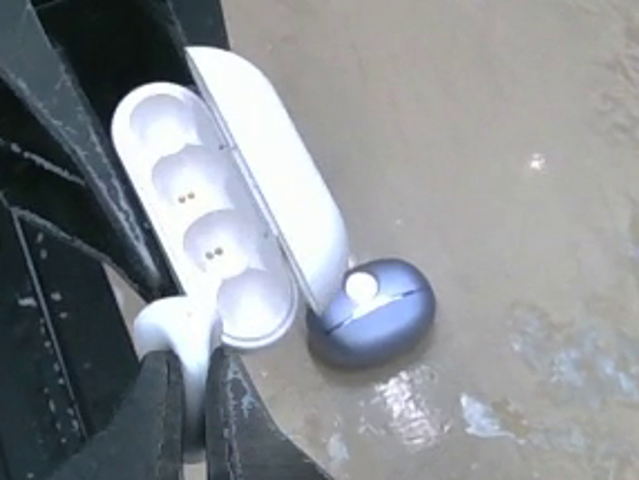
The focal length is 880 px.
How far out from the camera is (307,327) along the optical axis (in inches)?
17.11

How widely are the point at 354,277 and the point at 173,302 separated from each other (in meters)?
0.290

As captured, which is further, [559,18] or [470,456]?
[559,18]

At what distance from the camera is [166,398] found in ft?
0.373

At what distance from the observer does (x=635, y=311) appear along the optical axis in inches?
17.70

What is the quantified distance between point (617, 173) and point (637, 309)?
80mm

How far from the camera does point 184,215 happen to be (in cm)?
19.2

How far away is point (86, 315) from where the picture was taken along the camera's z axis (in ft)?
1.519

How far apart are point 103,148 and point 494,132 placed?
0.343 meters

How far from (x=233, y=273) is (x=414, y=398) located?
25.8cm

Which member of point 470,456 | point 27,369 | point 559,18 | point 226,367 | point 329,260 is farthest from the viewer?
point 559,18

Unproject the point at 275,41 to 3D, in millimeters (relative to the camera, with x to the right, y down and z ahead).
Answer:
(-28, -123, 552)

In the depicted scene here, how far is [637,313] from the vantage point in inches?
17.69

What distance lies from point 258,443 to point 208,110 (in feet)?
0.378

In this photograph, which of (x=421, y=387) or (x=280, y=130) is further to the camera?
(x=421, y=387)

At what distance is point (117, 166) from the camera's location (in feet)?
0.652

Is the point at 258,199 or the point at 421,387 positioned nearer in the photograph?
the point at 258,199

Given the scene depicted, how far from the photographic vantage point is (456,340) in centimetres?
44.7

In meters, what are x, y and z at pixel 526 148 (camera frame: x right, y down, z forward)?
(0.111, -0.050, 0.501)

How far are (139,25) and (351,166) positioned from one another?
278mm

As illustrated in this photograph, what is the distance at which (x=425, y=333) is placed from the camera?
0.449 m

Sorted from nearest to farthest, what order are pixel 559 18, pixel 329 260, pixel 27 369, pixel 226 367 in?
pixel 226 367 → pixel 329 260 → pixel 27 369 → pixel 559 18

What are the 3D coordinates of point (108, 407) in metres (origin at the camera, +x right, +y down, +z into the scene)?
(-0.108, 0.086, 0.438)
